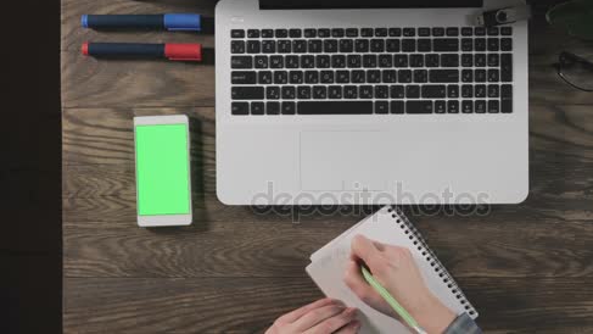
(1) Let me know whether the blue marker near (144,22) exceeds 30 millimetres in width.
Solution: No.
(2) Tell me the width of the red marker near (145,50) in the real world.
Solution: Roughly 16 millimetres.
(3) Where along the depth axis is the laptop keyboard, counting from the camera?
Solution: Roughly 1093 millimetres.
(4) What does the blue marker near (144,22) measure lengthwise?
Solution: Roughly 146 millimetres.
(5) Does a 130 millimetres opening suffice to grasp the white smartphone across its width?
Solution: Yes.
